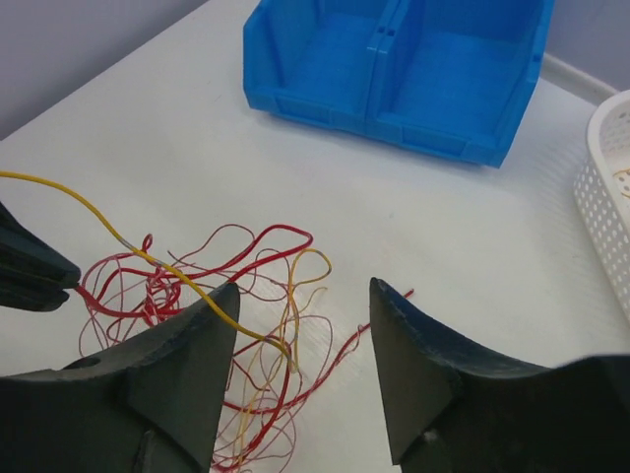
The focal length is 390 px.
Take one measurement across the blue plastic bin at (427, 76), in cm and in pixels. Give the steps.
Actual size ~ 30.2 cm
Edges: (244, 83), (535, 83)
Size in the image = 535 - 244 = 291 px
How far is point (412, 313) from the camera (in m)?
0.105
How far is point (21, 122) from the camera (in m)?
0.562
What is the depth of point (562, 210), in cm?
41.4
